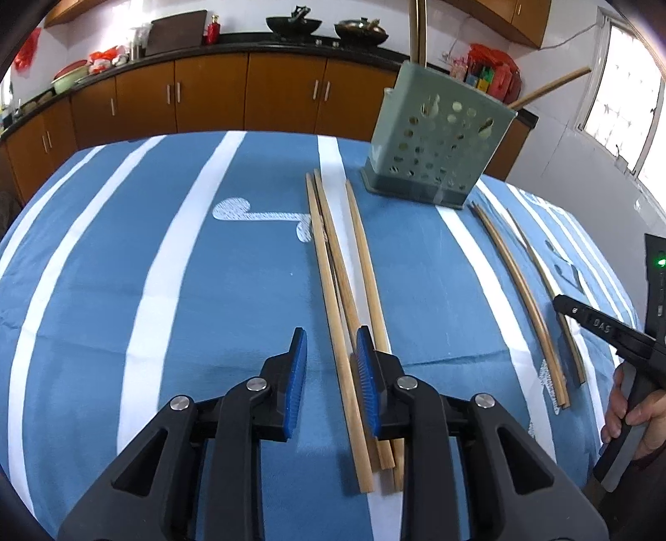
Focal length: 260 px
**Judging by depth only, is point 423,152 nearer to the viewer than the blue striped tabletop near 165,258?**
No.

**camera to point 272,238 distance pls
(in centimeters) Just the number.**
18.7

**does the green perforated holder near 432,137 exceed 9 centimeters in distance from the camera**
Yes.

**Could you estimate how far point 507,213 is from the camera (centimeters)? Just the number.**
31.8

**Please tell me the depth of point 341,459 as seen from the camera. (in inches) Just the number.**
3.9

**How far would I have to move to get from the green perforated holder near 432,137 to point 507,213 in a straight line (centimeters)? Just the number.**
20.8

